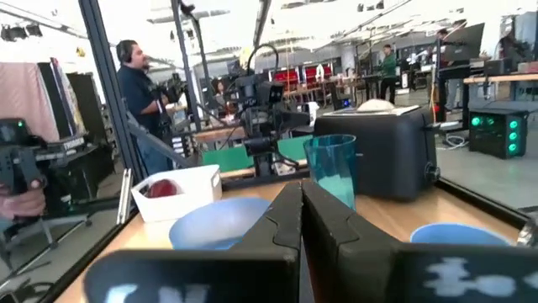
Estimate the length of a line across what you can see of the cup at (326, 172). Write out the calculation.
Actual size ≈ 7.6 cm
Opposite edges: (310, 172), (356, 172)
Apparent size = 356 − 310 = 46 px
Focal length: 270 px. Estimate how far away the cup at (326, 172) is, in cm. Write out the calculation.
Depth = focal length × actual size ÷ apparent size = 270 × 7.6 ÷ 46 = 44.6 cm
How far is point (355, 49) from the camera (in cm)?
485.3
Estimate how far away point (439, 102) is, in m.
3.924
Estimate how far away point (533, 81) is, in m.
2.750
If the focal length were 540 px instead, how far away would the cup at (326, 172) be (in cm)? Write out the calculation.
Depth = focal length × actual size ÷ apparent size = 540 × 7.6 ÷ 46 = 89.2 cm
